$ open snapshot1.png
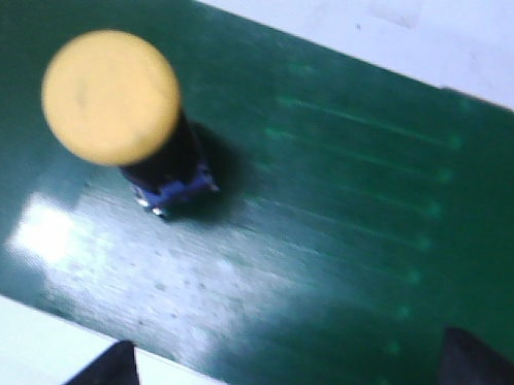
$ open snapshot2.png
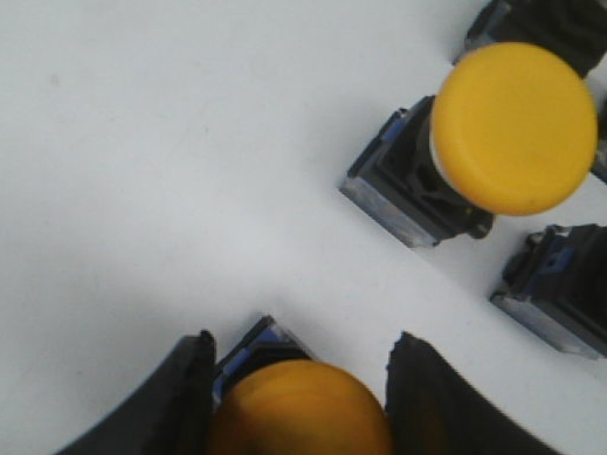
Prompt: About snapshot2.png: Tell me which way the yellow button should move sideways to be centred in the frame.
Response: left

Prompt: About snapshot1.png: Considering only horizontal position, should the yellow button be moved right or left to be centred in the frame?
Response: right

